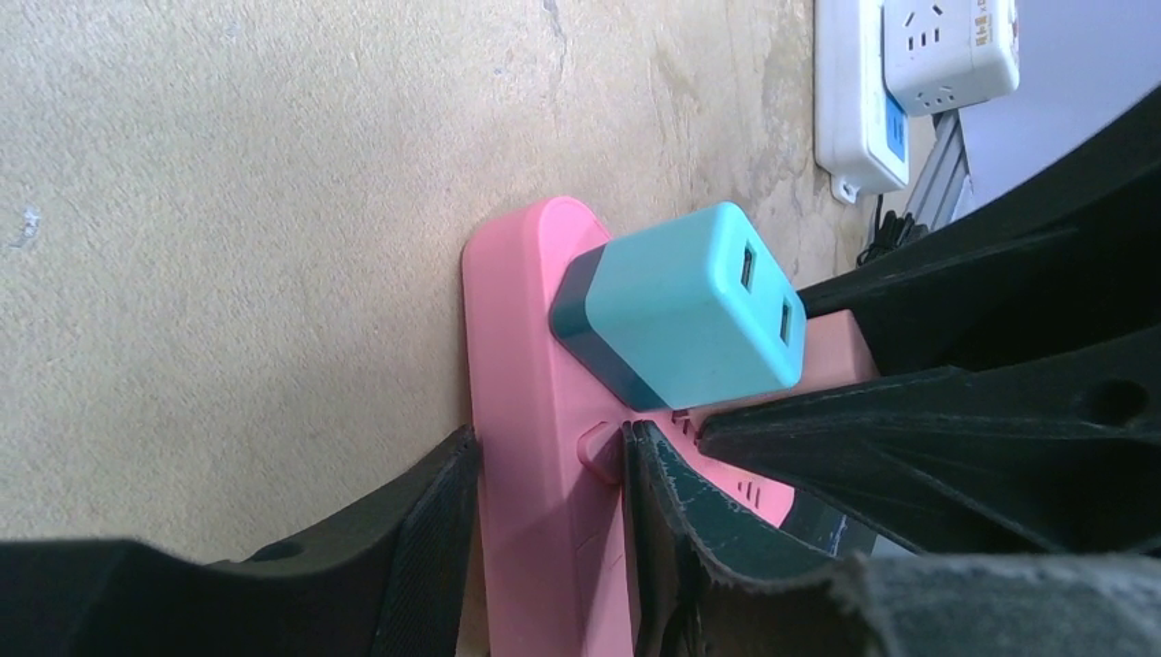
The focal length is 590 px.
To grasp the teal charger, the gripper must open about 5.1 centimeters.
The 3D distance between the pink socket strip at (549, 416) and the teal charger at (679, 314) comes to 3.9 centimeters.
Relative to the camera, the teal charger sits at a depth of 11.8 centimeters.
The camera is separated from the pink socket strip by 13.5 centimeters.
